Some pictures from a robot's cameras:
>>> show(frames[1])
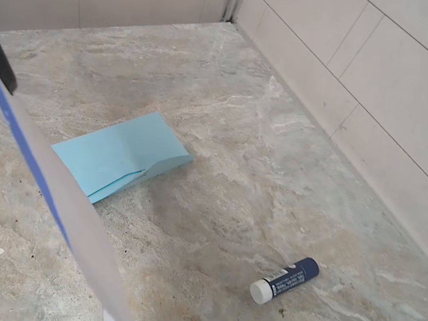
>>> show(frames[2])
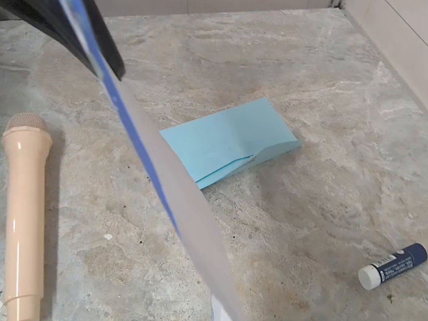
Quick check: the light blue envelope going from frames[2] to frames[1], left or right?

left

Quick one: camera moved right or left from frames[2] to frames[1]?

right

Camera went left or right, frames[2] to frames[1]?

right

